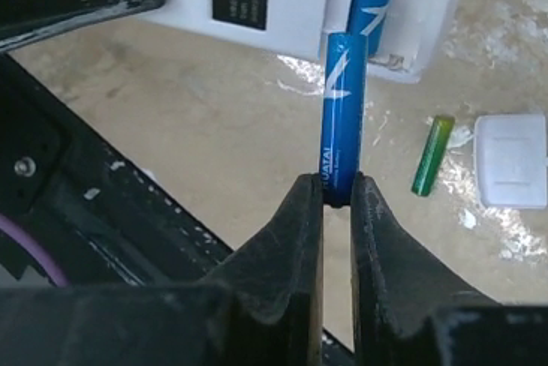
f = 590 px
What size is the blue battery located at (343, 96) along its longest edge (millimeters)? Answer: approx. 42 millimetres
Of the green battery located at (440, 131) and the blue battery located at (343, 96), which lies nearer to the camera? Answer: the blue battery
